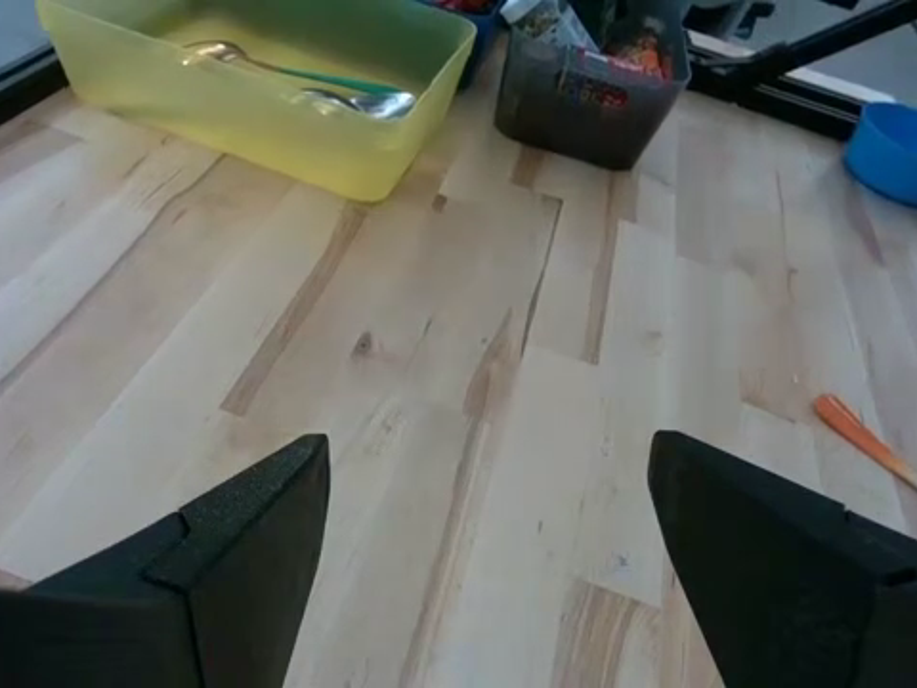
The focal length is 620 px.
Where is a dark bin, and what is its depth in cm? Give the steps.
Pixel: (581, 107)
Edges: (495, 111), (684, 83)
Span in pixels = sqrt((684 - 495)^2 + (111 - 83)^2) = 191 px
Real span ≈ 14.2 cm
Depth = focal length * real span / span in pixels = 620 * 14.2 / 191 = 46.1 cm
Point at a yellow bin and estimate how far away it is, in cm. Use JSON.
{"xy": [237, 107], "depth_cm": 38.6}
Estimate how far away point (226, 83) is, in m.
0.375
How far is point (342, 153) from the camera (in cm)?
38.5
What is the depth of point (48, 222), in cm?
34.5
